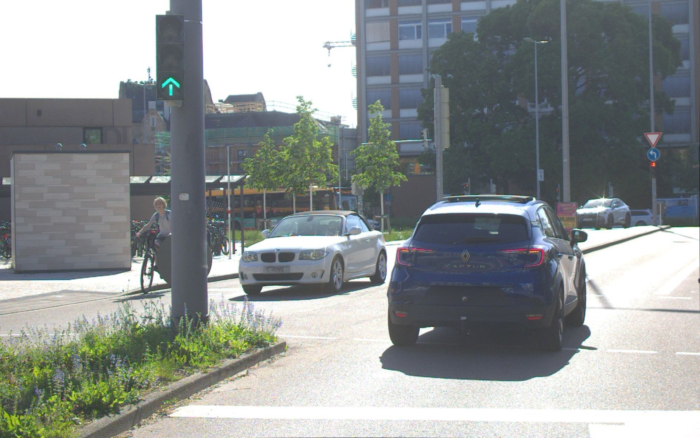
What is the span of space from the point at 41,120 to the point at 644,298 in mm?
51544

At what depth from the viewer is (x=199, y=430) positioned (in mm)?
8432

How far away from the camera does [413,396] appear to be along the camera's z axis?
9947mm

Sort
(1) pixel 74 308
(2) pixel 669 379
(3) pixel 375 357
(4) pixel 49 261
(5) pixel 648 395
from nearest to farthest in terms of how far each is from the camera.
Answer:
(5) pixel 648 395 < (2) pixel 669 379 < (3) pixel 375 357 < (1) pixel 74 308 < (4) pixel 49 261

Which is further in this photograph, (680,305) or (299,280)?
(299,280)

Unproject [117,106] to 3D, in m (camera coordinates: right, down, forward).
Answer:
(-12.43, -5.82, 67.44)

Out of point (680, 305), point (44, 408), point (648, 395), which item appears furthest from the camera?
point (680, 305)

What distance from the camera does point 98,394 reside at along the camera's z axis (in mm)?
8440

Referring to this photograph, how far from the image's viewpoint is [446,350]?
42.5 ft

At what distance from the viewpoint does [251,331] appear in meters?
12.6

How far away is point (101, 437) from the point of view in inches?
302

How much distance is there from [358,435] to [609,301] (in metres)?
11.4

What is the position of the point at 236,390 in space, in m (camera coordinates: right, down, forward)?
(-0.91, 1.42, 10.22)

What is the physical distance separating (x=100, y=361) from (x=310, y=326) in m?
5.17

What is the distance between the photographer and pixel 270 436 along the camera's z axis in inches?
322

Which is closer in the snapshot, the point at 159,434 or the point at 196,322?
the point at 159,434

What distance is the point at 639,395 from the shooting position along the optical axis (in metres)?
10.1

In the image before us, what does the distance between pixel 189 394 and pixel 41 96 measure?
59.4m

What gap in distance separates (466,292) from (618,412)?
2.99 m

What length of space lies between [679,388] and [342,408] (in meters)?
3.02

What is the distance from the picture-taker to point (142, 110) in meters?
67.8

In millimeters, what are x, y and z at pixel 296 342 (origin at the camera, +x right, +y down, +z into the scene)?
(-543, 1348, 13218)

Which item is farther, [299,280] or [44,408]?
[299,280]
